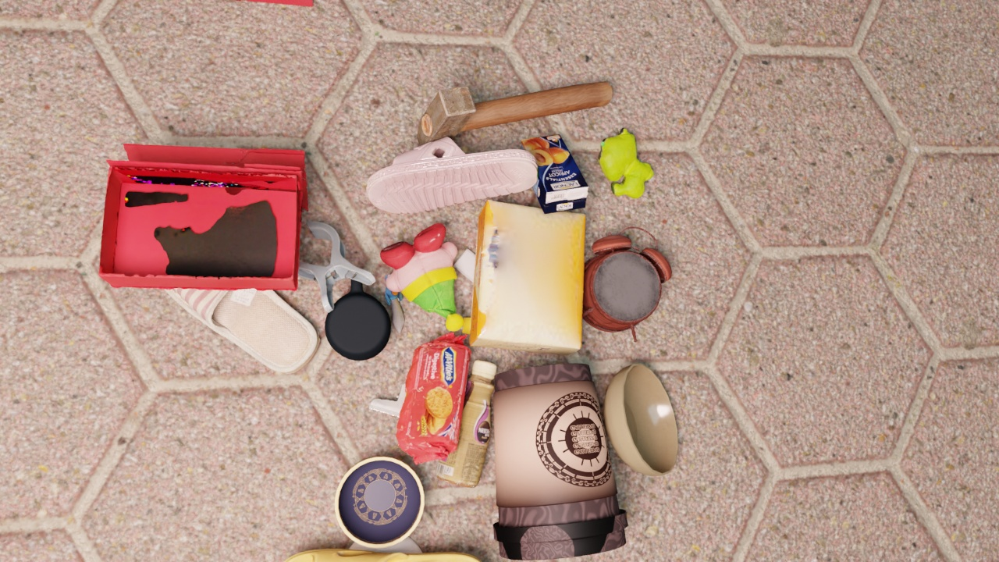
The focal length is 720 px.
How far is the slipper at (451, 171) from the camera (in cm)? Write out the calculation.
Opposite edges: (365, 192), (535, 158)
Physical span across the line of sight ≈ 23.5 cm
Apparent span = √((535 − 365)² + (192 − 158)²) = 173 px
Depth = focal length × physical span / apparent span = 720 × 23.5 / 173 = 97.8 cm
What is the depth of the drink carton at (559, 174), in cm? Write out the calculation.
Opposite edges: (547, 136), (567, 210)
Physical span across the line of sight ≈ 10.9 cm
Apparent span = √((567 − 547)² + (210 − 136)²) = 77 px
Depth = focal length × physical span / apparent span = 720 × 10.9 / 77 = 101.9 cm
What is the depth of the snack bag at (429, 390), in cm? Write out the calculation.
Opposite edges: (445, 334), (425, 462)
Physical span across the line of sight ≈ 17.0 cm
Apparent span = √((445 − 425)² + (462 − 334)²) = 130 px
Depth = focal length × physical span / apparent span = 720 × 17.0 / 130 = 94.2 cm
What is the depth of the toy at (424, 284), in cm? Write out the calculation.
Opposite edges: (382, 250), (467, 332)
Physical span across the line of sight ≈ 16.0 cm
Apparent span = √((467 − 382)² + (332 − 250)²) = 118 px
Depth = focal length × physical span / apparent span = 720 × 16.0 / 118 = 97.6 cm
